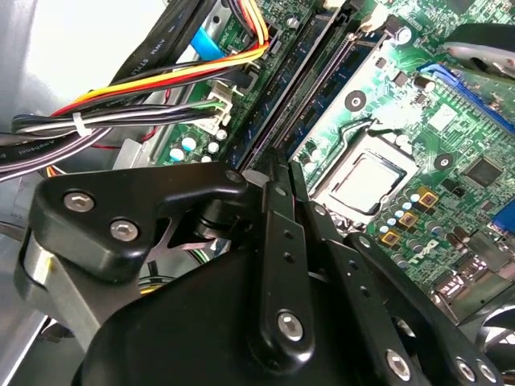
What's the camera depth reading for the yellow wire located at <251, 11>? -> 11.9 cm
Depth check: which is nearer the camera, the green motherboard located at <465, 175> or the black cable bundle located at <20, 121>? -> the black cable bundle
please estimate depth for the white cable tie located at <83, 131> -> 12.0 cm
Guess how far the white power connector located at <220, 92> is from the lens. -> 15.3 cm
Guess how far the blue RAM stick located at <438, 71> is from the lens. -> 15.8 cm
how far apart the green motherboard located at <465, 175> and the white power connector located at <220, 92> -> 16.8 cm
